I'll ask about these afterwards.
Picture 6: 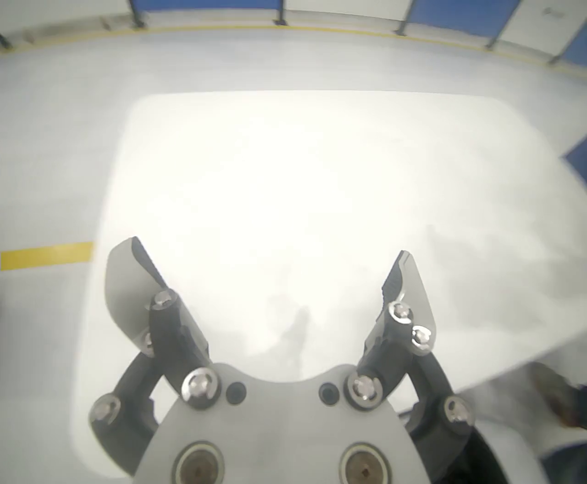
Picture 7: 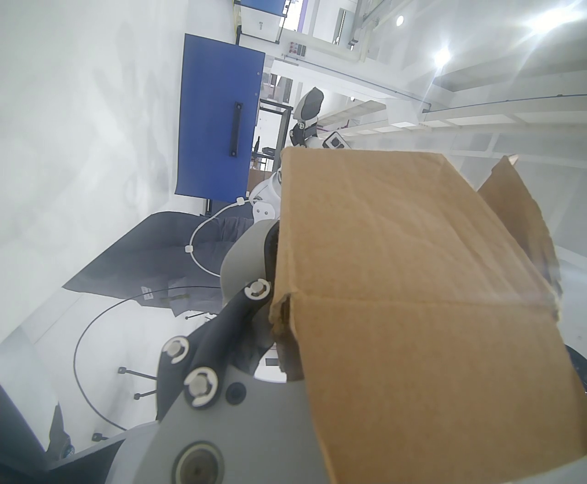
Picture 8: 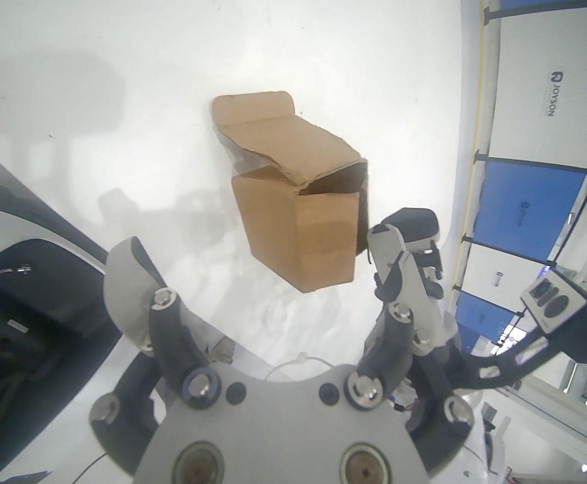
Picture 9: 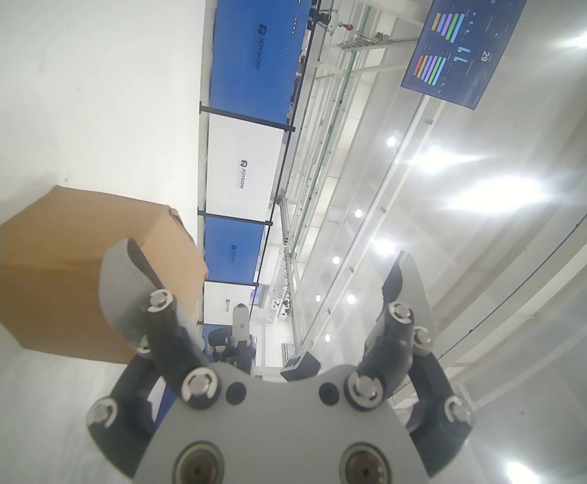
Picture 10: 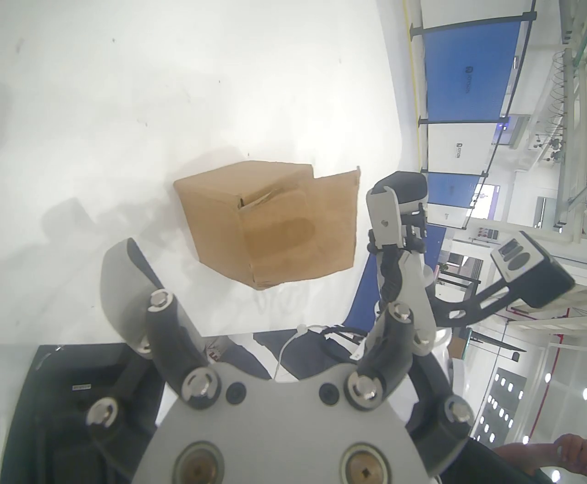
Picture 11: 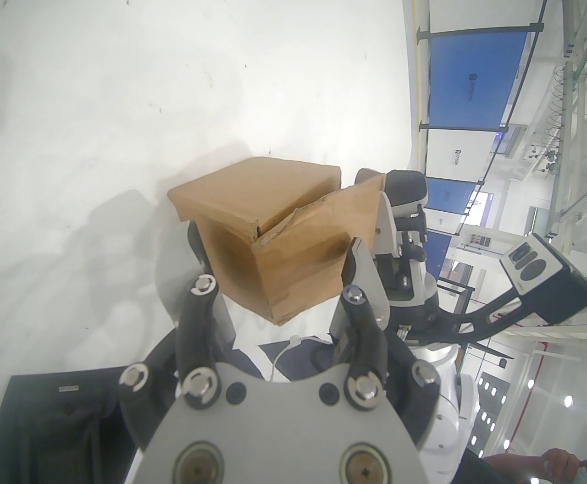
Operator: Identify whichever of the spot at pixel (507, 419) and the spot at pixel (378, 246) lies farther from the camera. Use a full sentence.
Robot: Between the spot at pixel (507, 419) and the spot at pixel (378, 246), the one lying at greater depth is the spot at pixel (507, 419).
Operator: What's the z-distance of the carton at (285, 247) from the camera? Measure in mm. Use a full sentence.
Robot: The carton at (285, 247) lies at roughly 105 mm from the camera.
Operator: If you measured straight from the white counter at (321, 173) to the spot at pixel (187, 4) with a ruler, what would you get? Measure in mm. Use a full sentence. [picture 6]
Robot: As the crow flies, the white counter at (321, 173) to the spot at pixel (187, 4) is 3308 mm.
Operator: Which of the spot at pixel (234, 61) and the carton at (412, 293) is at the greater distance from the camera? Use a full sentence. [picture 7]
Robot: Of the two, the spot at pixel (234, 61) and the carton at (412, 293), the farther is the spot at pixel (234, 61).
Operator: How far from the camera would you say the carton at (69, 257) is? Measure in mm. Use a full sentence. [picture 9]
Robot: The carton at (69, 257) lies at roughly 104 mm from the camera.
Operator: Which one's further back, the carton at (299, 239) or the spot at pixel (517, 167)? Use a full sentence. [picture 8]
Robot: Between the carton at (299, 239) and the spot at pixel (517, 167), the one lying at greater depth is the spot at pixel (517, 167).
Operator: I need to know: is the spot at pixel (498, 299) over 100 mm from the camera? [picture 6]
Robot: yes
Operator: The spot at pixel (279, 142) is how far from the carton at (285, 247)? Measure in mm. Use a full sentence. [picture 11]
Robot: From the carton at (285, 247) to the spot at pixel (279, 142) it is 144 mm.
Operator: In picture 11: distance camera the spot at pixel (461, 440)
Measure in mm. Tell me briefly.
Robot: The spot at pixel (461, 440) sits 197 mm from the camera.
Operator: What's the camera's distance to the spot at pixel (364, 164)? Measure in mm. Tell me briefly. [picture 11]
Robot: The depth of the spot at pixel (364, 164) is 399 mm.
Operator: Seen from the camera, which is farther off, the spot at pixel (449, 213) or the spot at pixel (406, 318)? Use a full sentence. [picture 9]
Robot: Between the spot at pixel (449, 213) and the spot at pixel (406, 318), the object deeper in the scene is the spot at pixel (449, 213).
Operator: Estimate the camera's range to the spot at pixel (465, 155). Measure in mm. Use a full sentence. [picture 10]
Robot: Along the camera's viewing axis, the spot at pixel (465, 155) is 3668 mm out.
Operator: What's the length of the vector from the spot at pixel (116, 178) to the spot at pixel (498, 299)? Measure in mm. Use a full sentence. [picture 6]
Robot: The segment joining the spot at pixel (116, 178) and the spot at pixel (498, 299) has a length of 601 mm.
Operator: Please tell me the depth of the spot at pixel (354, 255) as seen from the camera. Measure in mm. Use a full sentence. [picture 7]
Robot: The spot at pixel (354, 255) lies at roughly 72 mm from the camera.
